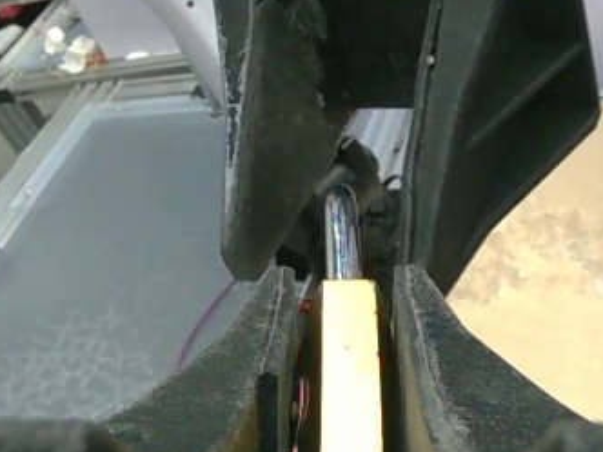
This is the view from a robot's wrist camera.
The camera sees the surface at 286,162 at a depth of 0.220 m.
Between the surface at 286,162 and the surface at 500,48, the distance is 0.066 m.
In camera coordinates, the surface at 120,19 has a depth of 1.185 m.
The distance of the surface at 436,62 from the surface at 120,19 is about 1.089 m.
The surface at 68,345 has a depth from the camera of 0.794 m.
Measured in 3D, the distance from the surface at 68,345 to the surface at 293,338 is 0.726 m.
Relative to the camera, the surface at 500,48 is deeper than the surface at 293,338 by 0.077 m.
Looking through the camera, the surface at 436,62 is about 0.174 m away.
